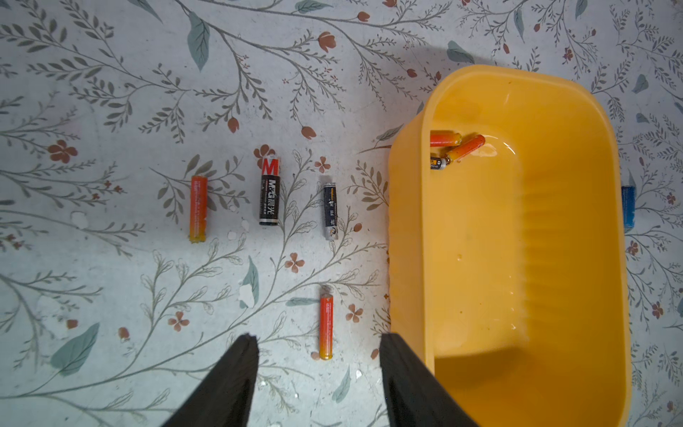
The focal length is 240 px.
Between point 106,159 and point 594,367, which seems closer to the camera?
point 106,159

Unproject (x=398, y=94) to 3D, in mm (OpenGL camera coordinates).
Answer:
(65, 98, -213)

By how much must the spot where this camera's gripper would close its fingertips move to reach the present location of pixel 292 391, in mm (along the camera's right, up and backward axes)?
(-25, -76, -84)

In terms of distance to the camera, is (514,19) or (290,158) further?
(514,19)

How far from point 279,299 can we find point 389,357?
0.12 m

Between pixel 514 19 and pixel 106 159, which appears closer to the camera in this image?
pixel 106 159

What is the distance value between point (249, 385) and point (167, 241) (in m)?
0.13

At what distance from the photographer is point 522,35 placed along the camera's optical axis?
0.24 metres

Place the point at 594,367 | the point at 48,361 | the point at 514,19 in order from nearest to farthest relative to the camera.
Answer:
the point at 48,361
the point at 594,367
the point at 514,19

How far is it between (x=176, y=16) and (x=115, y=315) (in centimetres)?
20.1

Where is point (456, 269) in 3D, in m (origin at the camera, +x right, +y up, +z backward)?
(0.113, -0.047, -0.206)

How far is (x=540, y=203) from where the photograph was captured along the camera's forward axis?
0.717 ft

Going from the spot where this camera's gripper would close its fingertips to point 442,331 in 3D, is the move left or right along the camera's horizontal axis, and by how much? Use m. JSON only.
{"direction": "right", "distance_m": 0.099}

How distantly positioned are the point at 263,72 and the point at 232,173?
79 mm

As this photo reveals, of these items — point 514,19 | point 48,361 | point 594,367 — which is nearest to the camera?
point 48,361

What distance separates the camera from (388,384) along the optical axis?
8.9 cm

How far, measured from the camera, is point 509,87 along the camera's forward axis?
16.5cm

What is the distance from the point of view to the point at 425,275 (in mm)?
130

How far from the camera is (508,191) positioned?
0.728 ft

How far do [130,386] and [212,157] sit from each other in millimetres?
154

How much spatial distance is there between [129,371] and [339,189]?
0.19 meters

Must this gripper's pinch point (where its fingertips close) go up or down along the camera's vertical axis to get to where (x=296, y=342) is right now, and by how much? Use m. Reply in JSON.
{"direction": "down", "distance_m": 0.044}

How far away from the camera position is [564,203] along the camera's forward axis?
202mm

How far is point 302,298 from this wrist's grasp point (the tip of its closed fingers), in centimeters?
9.4

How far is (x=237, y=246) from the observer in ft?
0.58

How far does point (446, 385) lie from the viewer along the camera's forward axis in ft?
0.65

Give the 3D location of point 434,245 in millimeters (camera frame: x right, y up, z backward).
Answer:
(93, -28, -203)
